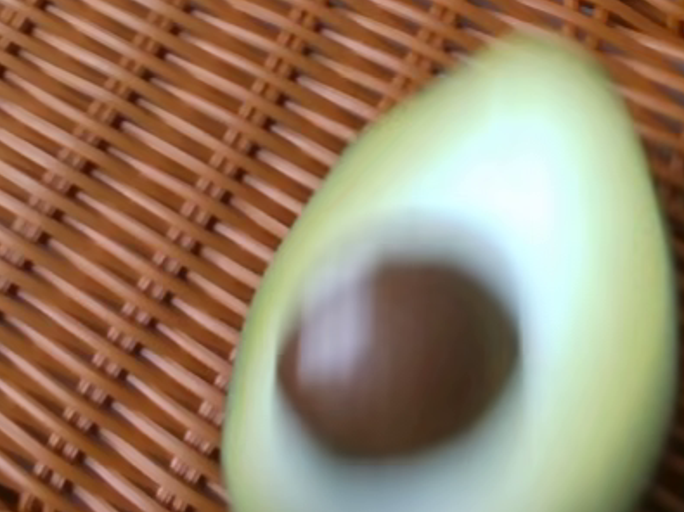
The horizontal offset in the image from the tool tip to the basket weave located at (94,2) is 4 centimeters left.
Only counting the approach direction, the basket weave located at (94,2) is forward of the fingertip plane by 9 centimeters.
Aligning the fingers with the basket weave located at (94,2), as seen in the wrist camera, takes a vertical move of 2 centimeters up.
